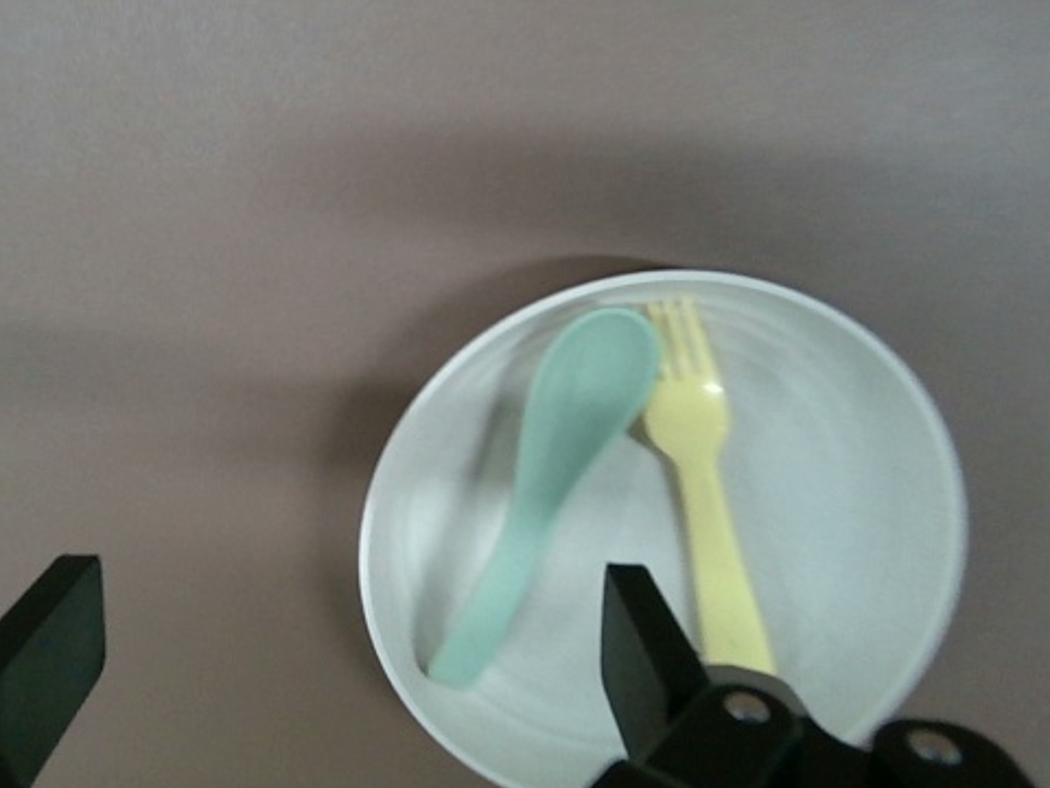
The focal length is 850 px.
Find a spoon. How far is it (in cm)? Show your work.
Pixel: (591, 384)
Endpoints: (442, 681), (627, 311)
Apparent size = √((627 − 442)² + (681 − 311)²) = 414 px
Actual size ≈ 14.7 cm
Depth = focal length × actual size / apparent size = 850 × 14.7 / 414 = 30.2 cm
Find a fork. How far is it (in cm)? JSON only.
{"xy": [690, 412], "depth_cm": 28.1}
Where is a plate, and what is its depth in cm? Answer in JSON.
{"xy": [841, 467], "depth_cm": 29.8}
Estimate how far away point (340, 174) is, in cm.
28.1
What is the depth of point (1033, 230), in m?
0.288
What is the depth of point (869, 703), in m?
0.296
